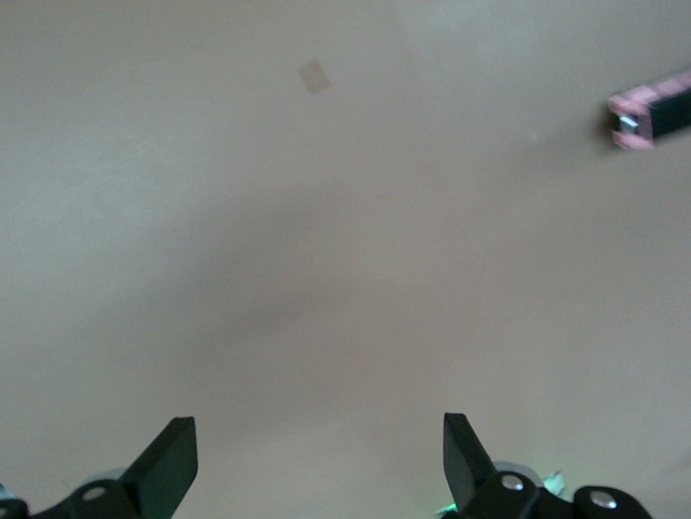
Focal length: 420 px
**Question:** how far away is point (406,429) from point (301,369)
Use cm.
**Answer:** Around 17.8 centimetres, point to point.

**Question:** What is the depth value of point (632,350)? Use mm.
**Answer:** Around 549 millimetres.

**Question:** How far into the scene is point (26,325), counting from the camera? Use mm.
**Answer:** About 525 millimetres.

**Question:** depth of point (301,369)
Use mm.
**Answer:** Roughly 553 millimetres from the viewpoint.

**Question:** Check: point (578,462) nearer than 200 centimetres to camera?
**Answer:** yep

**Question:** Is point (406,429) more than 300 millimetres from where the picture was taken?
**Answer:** yep

